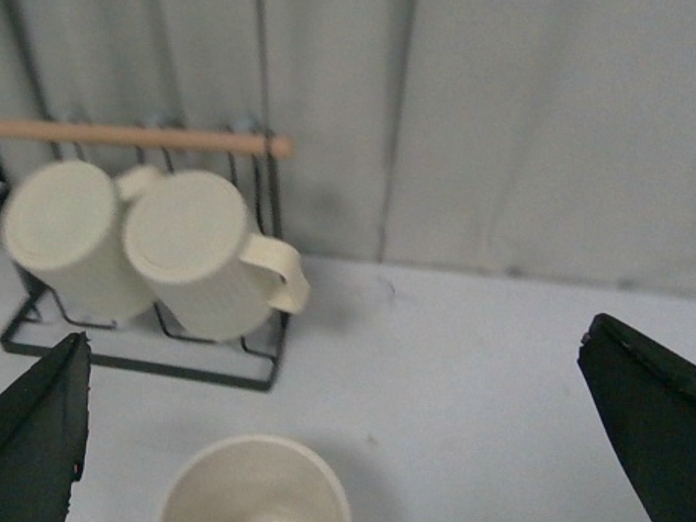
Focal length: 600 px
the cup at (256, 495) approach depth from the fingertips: 15 centimeters
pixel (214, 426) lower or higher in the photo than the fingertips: lower
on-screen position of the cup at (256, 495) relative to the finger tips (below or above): below
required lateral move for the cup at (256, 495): left
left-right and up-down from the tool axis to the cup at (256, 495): 1 centimeter left, 26 centimeters down
